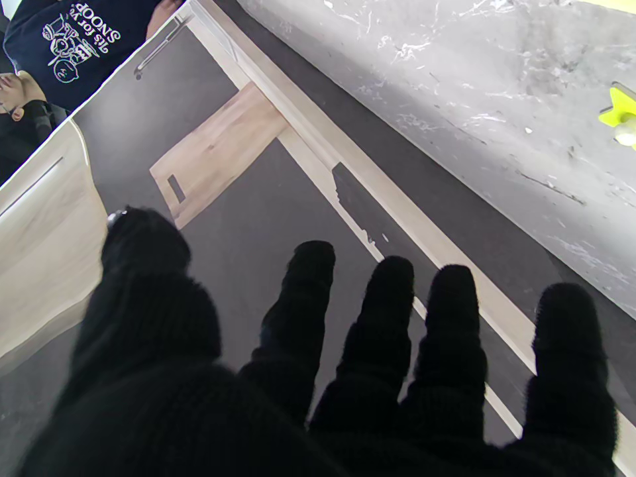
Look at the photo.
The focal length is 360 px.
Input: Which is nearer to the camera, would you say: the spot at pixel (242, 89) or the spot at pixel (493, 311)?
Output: the spot at pixel (493, 311)
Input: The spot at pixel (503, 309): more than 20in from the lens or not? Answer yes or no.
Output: no
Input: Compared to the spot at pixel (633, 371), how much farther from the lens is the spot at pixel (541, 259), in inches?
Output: approximately 2.6in
